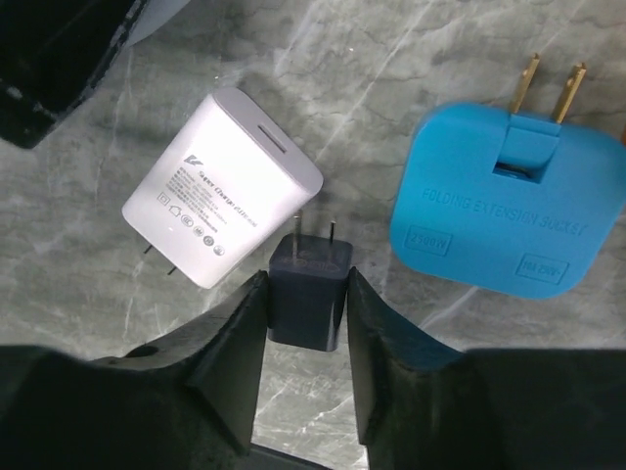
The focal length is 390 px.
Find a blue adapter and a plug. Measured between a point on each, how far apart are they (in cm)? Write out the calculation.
Blue adapter: pixel (512, 196), depth ≈ 11.7 cm
Plug: pixel (309, 264), depth ≈ 13.4 cm
Offset in the image plane ≈ 6.6 cm
Depth offset = 13.4 - 11.7 = 1.7 cm
Distance = √(offset in the image plane² + depth offset²) = √(6.6² + 1.7²) = 6.8 cm
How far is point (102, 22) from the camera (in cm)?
8.6
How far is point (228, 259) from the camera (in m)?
0.14
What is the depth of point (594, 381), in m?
0.03
